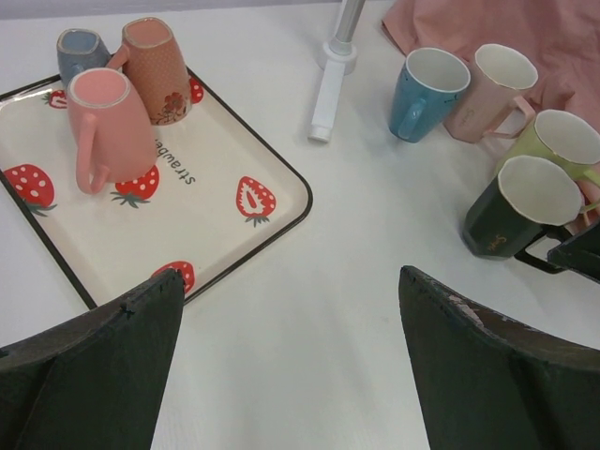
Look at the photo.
In the camera image, is the black mug at pixel (530, 202) up or down from the pink mug at pixel (108, 116)? Down
If the camera-carrying gripper advances 50 cm, do the fingertips travel past the point even with the strawberry-printed tray at pixel (187, 219)? (Y/N) Y
The black mug at pixel (530, 202): which way does the strawberry-printed tray at pixel (187, 219) have to move to get there, right or left? Right
